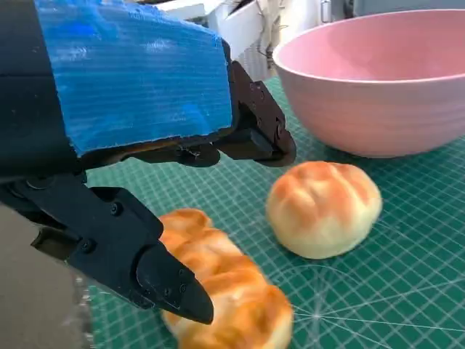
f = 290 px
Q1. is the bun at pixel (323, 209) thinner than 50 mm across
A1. No.

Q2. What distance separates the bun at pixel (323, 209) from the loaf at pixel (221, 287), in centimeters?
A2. 8 cm.

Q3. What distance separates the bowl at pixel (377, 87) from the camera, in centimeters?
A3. 18 cm.

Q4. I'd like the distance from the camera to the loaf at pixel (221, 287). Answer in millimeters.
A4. 144 mm.

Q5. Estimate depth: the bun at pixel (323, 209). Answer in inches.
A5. 7 in.

